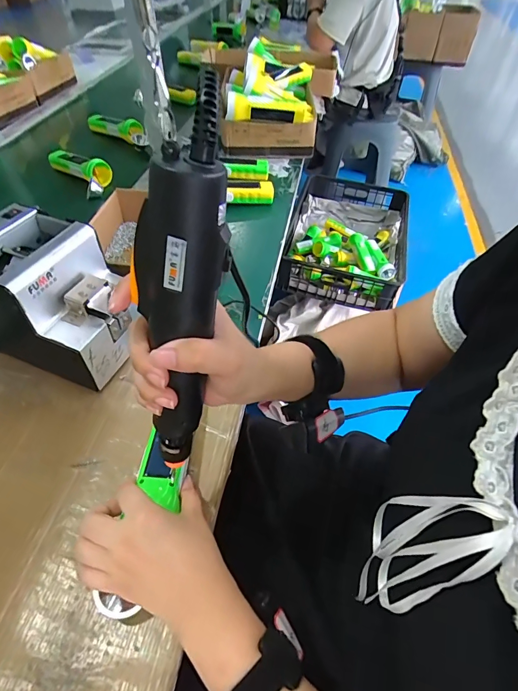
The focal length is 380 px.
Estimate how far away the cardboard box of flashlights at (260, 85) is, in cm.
94.4
